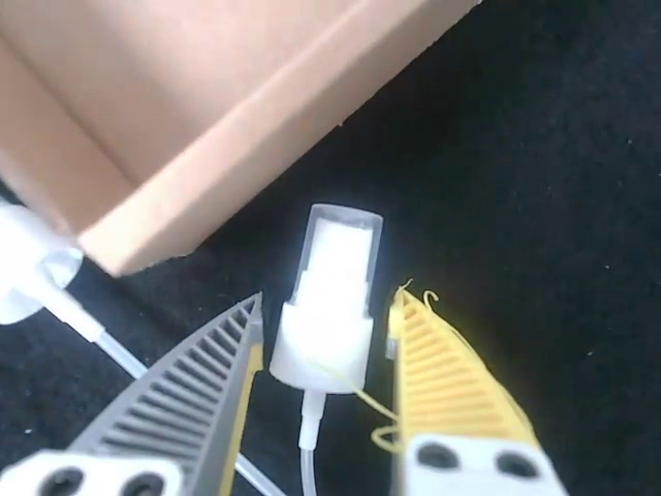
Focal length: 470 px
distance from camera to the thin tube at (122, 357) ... 13 centimeters
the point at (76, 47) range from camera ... 13 centimeters
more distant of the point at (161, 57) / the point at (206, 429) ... the point at (161, 57)
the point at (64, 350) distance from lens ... 13 centimeters
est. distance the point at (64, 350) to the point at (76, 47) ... 8 centimeters
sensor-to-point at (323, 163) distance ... 13 centimeters
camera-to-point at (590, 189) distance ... 13 centimeters
